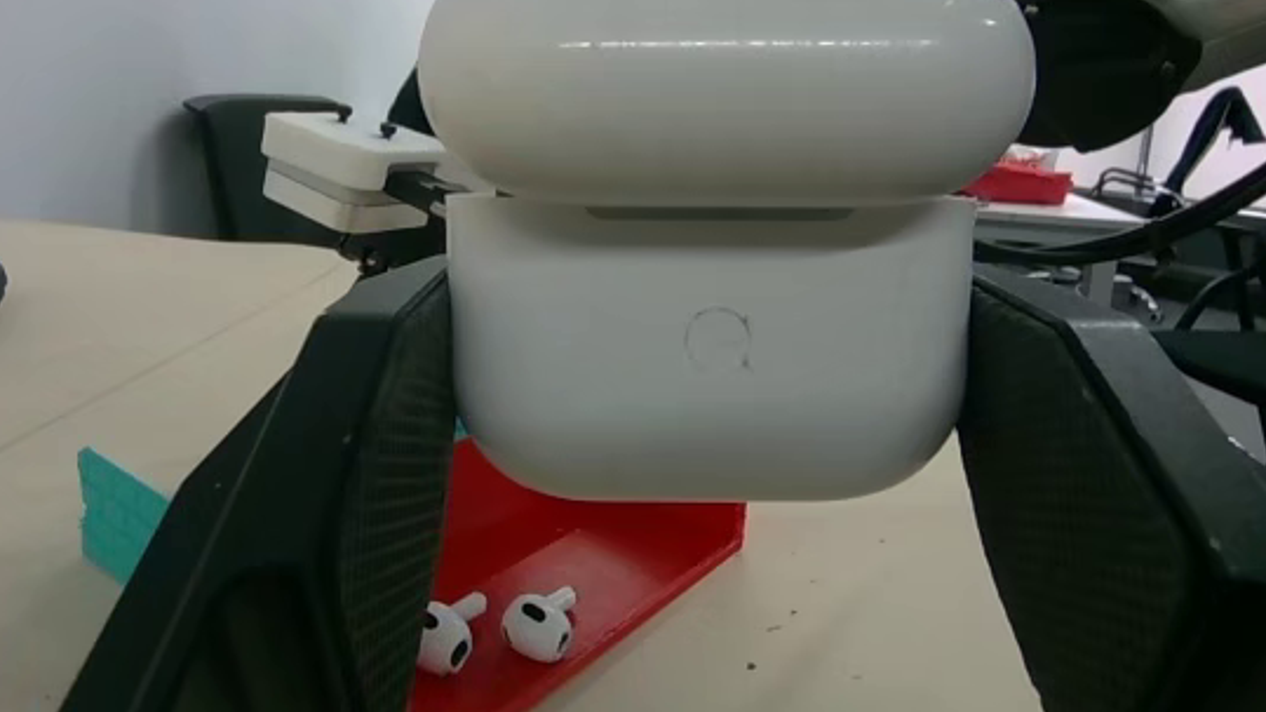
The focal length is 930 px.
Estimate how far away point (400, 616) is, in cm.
7.3
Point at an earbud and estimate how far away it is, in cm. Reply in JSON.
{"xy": [445, 626], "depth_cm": 24.6}
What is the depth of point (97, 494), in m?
0.28
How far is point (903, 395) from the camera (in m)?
0.08
